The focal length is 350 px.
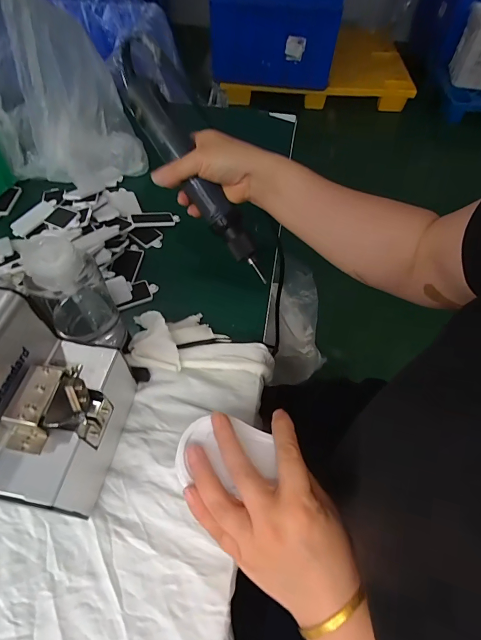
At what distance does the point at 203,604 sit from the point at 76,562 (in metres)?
0.106

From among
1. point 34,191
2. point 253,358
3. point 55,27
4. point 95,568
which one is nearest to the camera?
point 95,568

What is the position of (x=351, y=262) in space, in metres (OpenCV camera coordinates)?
(0.127, -0.066, 0.396)

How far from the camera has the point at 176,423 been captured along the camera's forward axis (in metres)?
0.342

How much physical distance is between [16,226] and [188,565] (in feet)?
1.540

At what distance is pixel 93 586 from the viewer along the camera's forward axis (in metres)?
0.271

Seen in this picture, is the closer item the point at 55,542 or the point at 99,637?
the point at 99,637

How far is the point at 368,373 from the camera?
1191 mm

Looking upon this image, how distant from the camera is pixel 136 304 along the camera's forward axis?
0.424 m

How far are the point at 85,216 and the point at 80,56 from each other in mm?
235

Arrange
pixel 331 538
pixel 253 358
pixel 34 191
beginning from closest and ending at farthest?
pixel 331 538 → pixel 253 358 → pixel 34 191

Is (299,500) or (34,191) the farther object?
(34,191)

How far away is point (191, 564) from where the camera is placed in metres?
0.279

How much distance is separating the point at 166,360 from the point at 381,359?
0.993 metres

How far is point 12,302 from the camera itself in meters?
0.251

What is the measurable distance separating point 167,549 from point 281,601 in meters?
0.096

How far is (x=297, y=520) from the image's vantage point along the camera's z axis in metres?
0.240

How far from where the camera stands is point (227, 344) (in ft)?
1.269

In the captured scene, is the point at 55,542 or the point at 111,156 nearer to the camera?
the point at 55,542

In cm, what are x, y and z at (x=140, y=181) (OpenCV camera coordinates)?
(-16.3, -22.7, 56.6)

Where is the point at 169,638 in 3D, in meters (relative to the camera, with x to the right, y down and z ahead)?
(-0.052, 0.234, 0.255)

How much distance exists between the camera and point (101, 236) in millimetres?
424

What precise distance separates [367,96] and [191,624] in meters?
2.287
